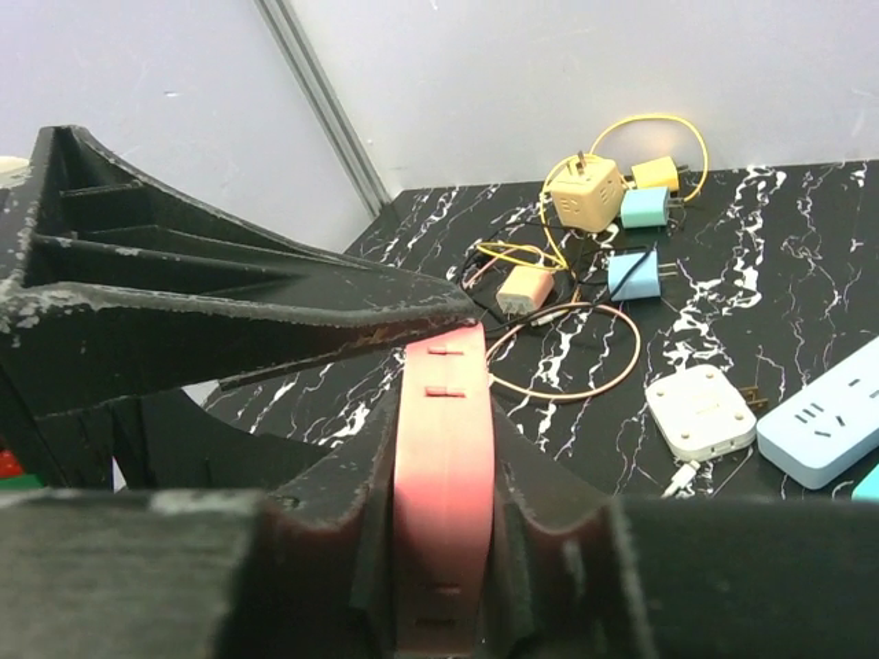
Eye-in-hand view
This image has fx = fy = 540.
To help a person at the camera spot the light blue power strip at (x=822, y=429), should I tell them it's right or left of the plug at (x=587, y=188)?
right

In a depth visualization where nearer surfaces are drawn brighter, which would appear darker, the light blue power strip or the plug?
the plug

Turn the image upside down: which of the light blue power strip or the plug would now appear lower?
the plug

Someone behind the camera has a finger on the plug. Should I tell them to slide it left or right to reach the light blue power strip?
right

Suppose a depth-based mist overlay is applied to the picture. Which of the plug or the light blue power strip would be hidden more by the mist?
the plug

